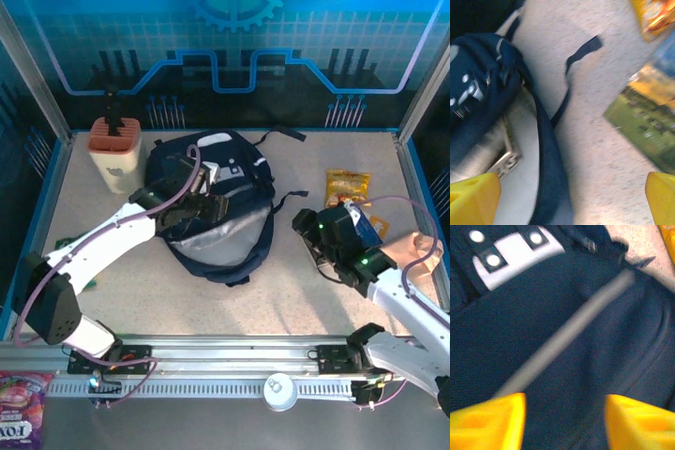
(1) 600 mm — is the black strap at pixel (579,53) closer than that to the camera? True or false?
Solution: true
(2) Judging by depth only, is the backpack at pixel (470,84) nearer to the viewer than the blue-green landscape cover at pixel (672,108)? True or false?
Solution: false
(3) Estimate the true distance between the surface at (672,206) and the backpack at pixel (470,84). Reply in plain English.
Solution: Around 331 mm, point to point.
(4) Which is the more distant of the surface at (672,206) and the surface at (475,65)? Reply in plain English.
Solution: The surface at (475,65), it's more distant.
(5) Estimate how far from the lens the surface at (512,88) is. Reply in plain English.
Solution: 296 mm.
